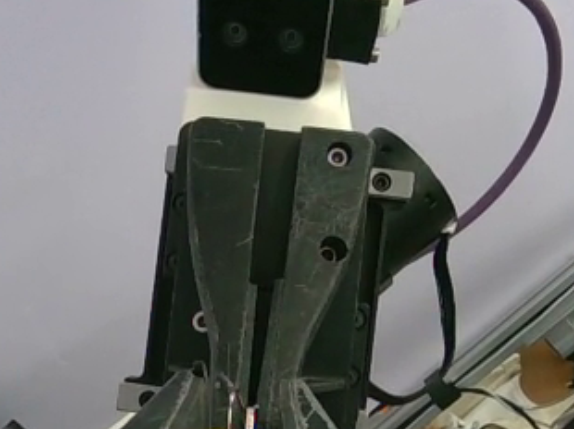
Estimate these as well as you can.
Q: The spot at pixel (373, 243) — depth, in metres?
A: Around 0.240 m
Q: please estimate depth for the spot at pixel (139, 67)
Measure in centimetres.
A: Around 74.6 cm
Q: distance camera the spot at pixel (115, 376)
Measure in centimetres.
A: Around 79.8 cm
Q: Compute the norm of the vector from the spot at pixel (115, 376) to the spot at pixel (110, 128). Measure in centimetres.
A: Around 27.2 cm
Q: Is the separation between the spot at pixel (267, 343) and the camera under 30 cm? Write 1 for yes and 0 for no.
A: 1
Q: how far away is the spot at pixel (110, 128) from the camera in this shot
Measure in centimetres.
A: Around 75.5 cm
